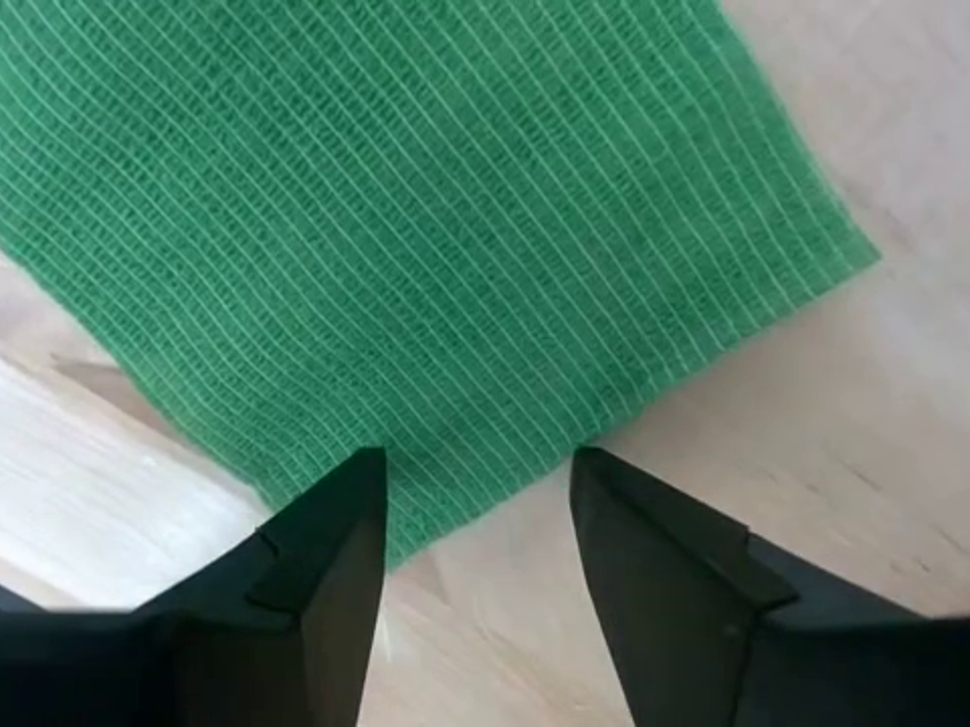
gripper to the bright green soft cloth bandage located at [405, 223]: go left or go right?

left

